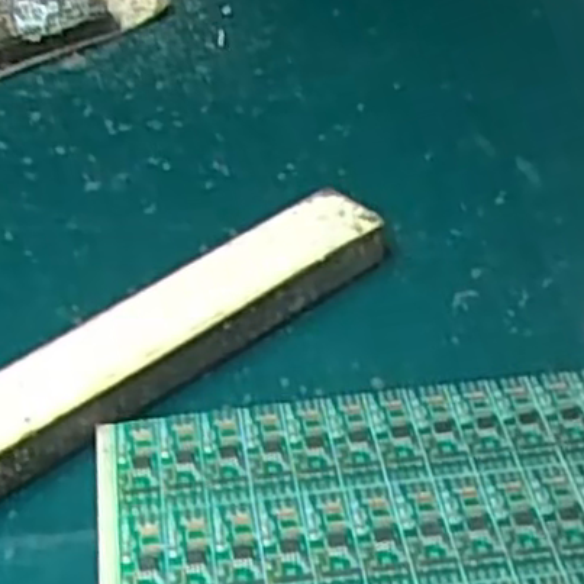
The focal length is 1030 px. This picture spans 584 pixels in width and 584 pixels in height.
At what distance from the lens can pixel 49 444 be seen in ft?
0.926

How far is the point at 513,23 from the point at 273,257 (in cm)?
21.9

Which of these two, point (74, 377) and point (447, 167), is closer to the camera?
point (74, 377)

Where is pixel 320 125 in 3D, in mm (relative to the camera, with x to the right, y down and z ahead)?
(12, -69, 428)

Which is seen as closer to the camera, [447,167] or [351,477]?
[351,477]

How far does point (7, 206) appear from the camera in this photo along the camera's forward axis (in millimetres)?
386

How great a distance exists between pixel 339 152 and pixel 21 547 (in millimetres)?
211

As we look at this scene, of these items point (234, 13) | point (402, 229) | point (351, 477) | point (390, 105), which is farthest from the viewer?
point (234, 13)

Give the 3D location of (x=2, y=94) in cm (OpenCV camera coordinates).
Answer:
(-12.9, -8.8, 44.9)

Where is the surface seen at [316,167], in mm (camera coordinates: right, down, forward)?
(9, -49, 406)

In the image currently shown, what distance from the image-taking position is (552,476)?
0.280m

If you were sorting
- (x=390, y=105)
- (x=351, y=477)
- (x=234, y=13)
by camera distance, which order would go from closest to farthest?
(x=351, y=477) → (x=390, y=105) → (x=234, y=13)

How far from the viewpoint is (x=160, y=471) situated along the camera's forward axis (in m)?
0.281

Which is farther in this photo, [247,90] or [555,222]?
[247,90]

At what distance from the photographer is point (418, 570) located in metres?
0.258

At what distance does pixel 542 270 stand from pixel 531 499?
10.3 centimetres

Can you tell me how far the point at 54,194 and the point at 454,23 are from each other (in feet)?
0.692

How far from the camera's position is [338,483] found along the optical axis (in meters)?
0.278

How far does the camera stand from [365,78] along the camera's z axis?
45.2 cm

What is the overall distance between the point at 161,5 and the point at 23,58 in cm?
7.5

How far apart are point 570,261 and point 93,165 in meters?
0.184

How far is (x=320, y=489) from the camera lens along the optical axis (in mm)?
276

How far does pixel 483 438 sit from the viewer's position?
0.949 feet
